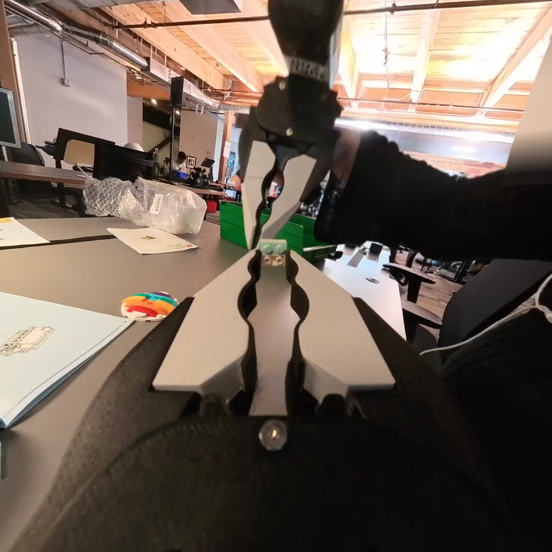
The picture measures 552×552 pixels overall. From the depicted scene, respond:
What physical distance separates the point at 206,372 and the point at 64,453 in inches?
5.85

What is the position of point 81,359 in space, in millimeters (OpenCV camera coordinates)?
(-165, 71, 197)

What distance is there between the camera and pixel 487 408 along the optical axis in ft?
0.572

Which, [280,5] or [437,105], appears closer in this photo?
[280,5]

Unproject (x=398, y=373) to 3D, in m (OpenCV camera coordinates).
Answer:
(0.035, 0.028, 0.067)

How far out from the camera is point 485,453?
0.161 m

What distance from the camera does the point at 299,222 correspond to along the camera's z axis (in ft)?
2.409

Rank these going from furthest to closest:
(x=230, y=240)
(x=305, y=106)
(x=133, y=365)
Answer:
(x=230, y=240), (x=305, y=106), (x=133, y=365)

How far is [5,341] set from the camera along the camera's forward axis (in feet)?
0.651

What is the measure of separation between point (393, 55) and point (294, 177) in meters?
5.321

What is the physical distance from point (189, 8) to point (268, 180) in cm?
388.1

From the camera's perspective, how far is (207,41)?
163.52 inches

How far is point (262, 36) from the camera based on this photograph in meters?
3.631

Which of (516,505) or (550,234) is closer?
(516,505)

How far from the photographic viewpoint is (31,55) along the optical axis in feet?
14.592

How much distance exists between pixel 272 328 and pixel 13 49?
291.71 inches

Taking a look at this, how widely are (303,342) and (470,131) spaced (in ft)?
19.870

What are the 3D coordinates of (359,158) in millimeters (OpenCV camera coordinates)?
(100, -141, 278)

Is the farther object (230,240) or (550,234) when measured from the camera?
(230,240)

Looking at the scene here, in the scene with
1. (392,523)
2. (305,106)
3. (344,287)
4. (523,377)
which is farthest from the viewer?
(344,287)

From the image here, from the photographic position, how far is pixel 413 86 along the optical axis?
13.382 ft

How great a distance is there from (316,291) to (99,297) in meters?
0.300

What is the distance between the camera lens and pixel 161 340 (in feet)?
0.250
